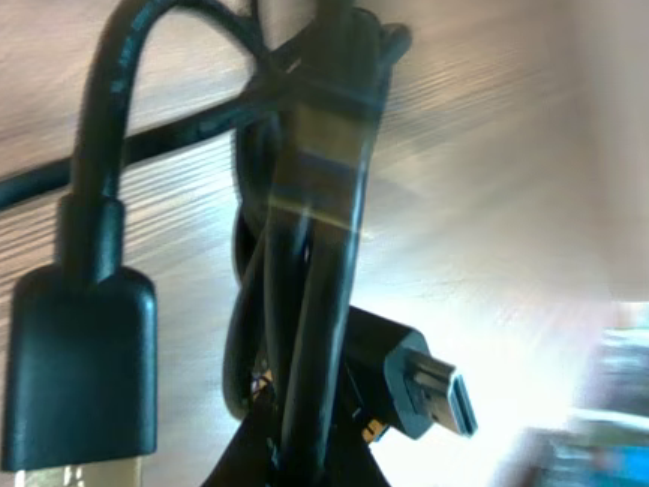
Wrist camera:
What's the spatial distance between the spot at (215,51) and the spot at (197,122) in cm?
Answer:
approximately 3.7cm
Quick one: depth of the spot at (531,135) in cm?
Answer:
approximately 49.1cm
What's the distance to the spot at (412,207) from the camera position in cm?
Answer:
approximately 34.0cm
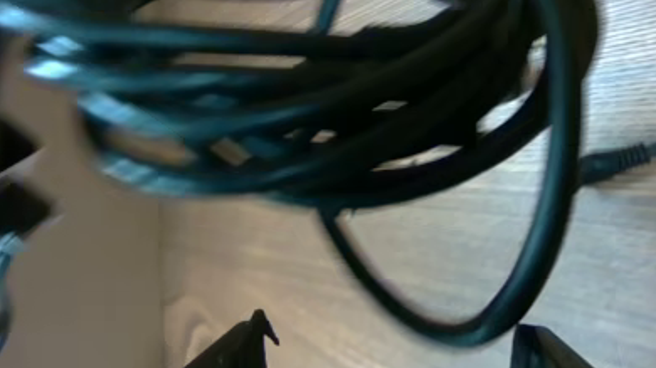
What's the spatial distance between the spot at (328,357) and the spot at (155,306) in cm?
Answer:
approximately 48.8cm
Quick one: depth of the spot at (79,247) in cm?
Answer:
approximately 81.0cm
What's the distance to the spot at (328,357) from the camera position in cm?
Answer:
approximately 45.7cm
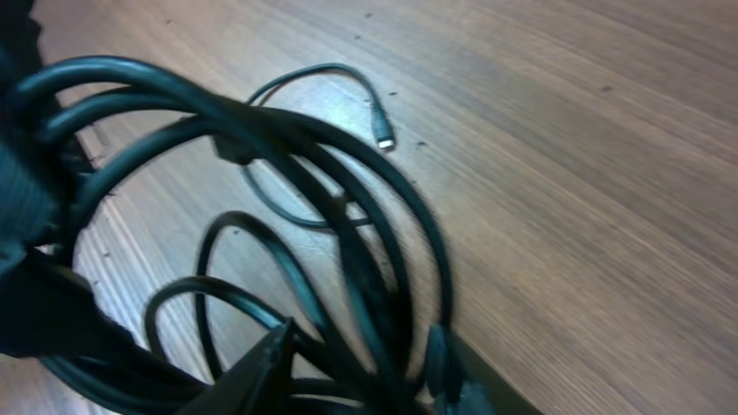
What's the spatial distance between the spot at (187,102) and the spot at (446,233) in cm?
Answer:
approximately 22.9cm
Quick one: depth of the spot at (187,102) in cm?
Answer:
approximately 7.5cm
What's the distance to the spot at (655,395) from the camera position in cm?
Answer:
approximately 21.4cm
